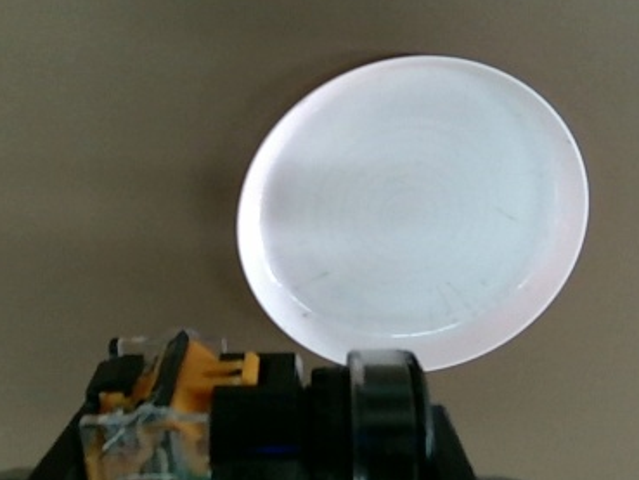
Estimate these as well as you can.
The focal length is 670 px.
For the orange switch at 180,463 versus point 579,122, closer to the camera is the orange switch at 180,463.
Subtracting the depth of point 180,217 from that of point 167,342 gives -21.5 cm.
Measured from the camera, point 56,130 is 33.3 cm away.
